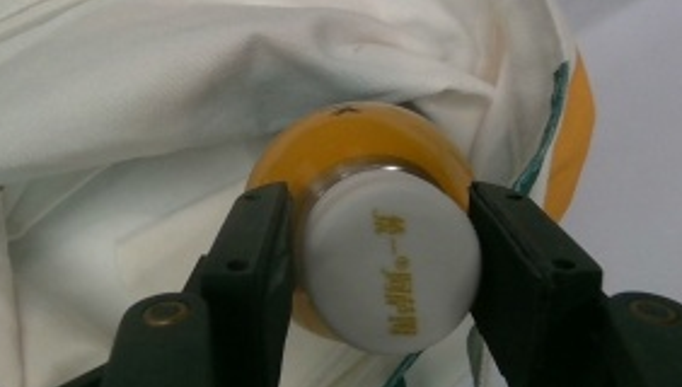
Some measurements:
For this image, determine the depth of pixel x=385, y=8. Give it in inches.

7.4 in.

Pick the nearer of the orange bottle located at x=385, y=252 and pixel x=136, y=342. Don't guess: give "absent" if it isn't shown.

Pixel x=136, y=342.

